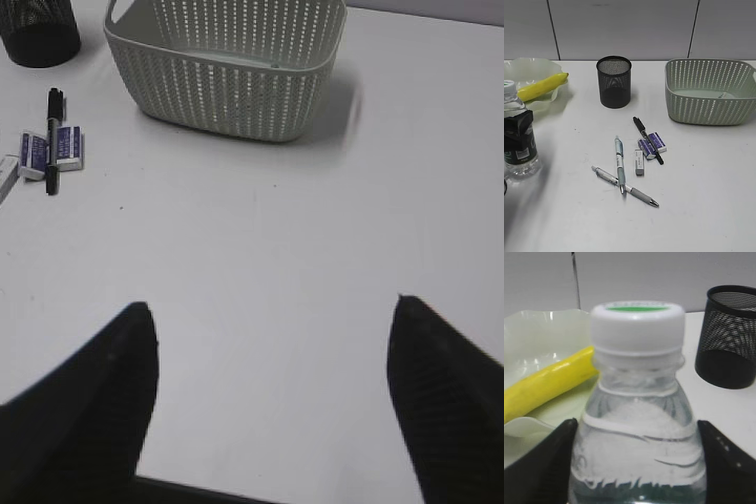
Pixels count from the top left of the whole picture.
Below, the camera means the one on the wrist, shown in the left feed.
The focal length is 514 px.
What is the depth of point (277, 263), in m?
0.404
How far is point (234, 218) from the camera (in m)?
0.430
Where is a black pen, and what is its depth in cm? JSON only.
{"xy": [51, 137], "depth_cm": 47.2}
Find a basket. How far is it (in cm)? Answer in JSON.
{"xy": [227, 64], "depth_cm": 41.6}
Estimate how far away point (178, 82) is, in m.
0.445
